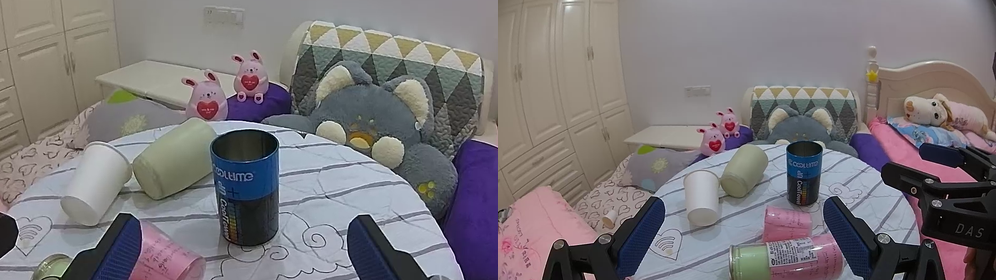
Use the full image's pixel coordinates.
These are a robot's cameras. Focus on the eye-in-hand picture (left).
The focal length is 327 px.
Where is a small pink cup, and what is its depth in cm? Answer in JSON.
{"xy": [170, 262], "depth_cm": 24.8}
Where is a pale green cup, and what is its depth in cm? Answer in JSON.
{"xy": [172, 158], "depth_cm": 39.1}
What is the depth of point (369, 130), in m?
0.89
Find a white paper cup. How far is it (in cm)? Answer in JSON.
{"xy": [97, 182], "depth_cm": 35.2}
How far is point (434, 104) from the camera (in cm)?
88.5
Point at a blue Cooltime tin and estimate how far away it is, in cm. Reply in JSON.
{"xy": [245, 188], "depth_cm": 29.5}
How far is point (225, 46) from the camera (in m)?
1.57
